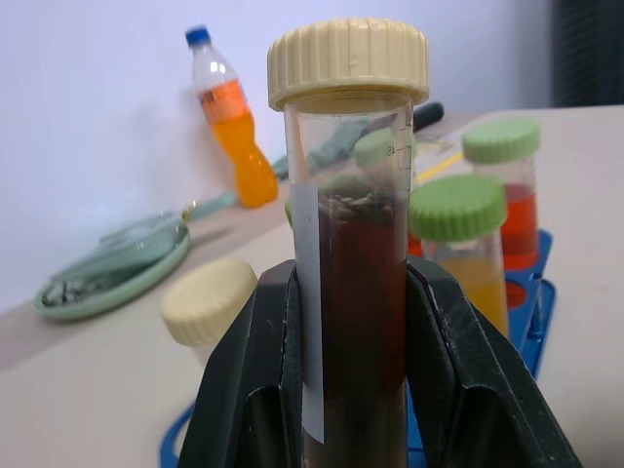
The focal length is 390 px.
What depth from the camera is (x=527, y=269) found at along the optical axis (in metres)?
0.199

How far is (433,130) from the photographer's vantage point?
64.1cm

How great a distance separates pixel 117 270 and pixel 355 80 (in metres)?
0.436

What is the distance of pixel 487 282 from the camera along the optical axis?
14.6 cm

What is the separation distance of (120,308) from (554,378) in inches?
15.62

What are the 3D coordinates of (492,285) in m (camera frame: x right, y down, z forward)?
(0.069, 0.020, 0.147)

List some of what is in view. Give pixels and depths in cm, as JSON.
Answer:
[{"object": "cream cap", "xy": [348, 59], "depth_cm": 6.6}]

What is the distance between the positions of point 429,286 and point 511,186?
141 millimetres

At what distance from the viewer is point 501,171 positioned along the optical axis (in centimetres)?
18.5

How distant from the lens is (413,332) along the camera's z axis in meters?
0.077

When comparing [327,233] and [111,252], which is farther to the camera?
[111,252]

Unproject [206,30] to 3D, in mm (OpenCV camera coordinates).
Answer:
(-140, -270, 506)

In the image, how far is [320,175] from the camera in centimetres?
7.6

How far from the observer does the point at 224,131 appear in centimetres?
53.2

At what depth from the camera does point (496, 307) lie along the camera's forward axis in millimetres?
151

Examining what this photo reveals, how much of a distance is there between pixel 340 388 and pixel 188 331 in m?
0.065

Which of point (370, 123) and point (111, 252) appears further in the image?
point (111, 252)
